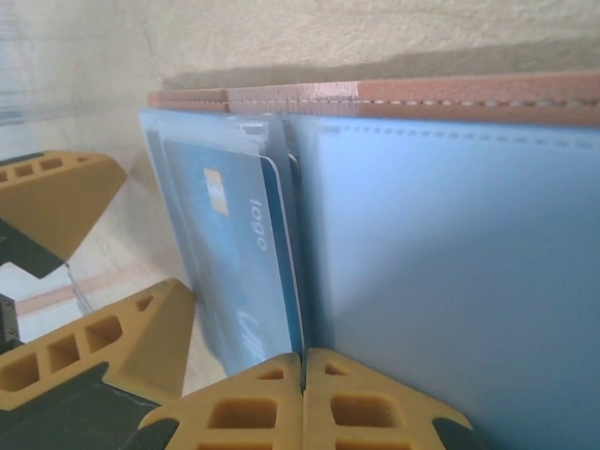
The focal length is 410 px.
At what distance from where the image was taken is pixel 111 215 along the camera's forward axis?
28.1 centimetres

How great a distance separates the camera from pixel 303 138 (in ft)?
0.26

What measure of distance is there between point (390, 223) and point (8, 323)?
0.662 ft

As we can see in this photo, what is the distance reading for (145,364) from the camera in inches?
4.87

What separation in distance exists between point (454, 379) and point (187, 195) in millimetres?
82

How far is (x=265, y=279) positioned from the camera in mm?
96

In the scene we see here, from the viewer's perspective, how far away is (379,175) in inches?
2.70

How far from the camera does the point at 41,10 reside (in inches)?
10.74

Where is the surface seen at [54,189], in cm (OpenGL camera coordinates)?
(-11.9, 1.7, -19.7)

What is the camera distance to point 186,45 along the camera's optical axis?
0.402 ft

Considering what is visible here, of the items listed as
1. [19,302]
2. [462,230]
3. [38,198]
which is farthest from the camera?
[19,302]

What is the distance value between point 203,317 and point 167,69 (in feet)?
0.29

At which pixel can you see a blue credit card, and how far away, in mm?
[234,258], 106 mm

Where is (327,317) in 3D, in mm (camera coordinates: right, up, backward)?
(6, -21, -92)

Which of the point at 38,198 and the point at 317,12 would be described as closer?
the point at 317,12

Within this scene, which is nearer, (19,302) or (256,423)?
(256,423)

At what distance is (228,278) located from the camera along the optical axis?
11.5cm

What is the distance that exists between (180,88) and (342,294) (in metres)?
0.09
